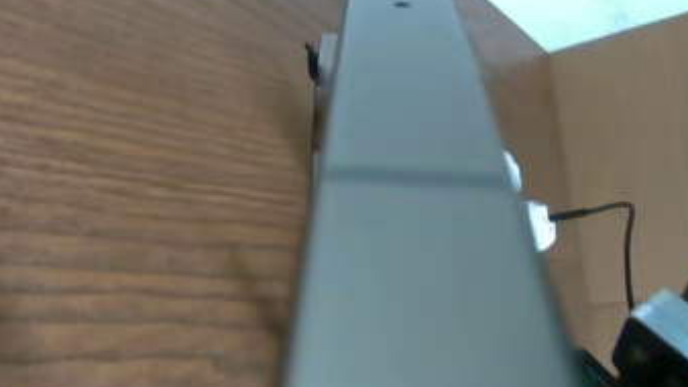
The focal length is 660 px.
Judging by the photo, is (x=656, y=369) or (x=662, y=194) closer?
(x=656, y=369)

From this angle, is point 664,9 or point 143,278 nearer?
point 143,278

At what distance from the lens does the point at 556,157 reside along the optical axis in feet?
3.311

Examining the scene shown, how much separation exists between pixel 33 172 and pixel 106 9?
0.282 ft

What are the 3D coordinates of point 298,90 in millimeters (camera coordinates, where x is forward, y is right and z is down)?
(413, -28, -64)

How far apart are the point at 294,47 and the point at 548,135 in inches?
26.29

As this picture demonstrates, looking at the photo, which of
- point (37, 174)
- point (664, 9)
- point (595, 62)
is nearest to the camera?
point (37, 174)

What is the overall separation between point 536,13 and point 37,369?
82.6 cm

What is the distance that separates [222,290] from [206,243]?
2.4 centimetres

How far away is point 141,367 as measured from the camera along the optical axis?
0.895ft

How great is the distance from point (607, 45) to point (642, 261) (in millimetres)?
342

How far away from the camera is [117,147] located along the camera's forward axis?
0.284 meters

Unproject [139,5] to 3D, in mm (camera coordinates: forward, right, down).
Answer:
(310, -94, -87)

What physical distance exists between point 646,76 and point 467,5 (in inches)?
16.26

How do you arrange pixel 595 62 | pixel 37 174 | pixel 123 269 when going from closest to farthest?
pixel 37 174 → pixel 123 269 → pixel 595 62

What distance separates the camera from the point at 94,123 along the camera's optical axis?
276mm

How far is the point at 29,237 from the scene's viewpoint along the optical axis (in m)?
0.241

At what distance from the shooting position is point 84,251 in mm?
260

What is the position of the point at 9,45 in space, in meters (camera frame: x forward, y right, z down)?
(0.249, -0.124, -0.055)

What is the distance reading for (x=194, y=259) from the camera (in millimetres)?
310

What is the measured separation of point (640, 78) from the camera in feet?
3.301

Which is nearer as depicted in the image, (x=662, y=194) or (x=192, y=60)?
(x=192, y=60)

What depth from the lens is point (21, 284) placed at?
0.235 meters
